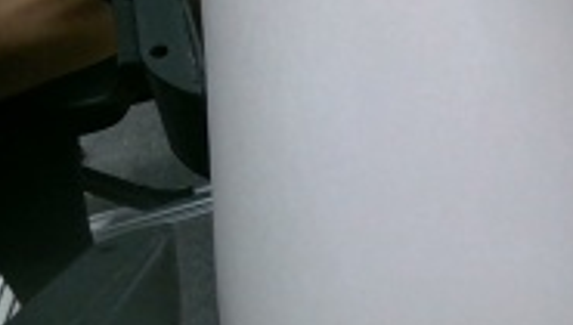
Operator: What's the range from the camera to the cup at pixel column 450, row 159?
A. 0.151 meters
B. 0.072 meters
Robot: B.
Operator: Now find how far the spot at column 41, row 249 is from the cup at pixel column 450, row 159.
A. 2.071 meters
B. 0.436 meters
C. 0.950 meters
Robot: B.
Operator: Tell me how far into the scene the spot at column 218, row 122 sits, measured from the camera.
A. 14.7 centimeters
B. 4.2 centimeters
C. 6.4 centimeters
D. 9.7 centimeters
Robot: D.
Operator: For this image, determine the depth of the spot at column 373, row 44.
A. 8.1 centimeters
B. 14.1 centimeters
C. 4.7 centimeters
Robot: A.
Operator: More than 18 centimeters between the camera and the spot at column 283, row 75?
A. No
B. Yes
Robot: A.
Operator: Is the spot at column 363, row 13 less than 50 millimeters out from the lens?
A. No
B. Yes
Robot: A.
